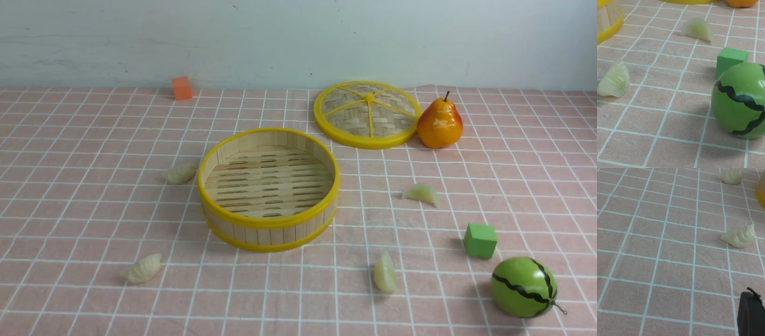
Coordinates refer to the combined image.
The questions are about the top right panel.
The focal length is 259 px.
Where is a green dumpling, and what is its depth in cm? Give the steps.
Pixel: (614, 81)
Opposite edges: (605, 74), (627, 90)
Apparent size = √((627 − 605)² + (90 − 74)²) = 27 px
True size ≈ 3.3 cm
Depth = focal length × true size / apparent size = 259 × 3.3 / 27 = 31.7 cm
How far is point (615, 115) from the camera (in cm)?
30.1
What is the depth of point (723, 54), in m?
0.33
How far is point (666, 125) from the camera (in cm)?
29.1
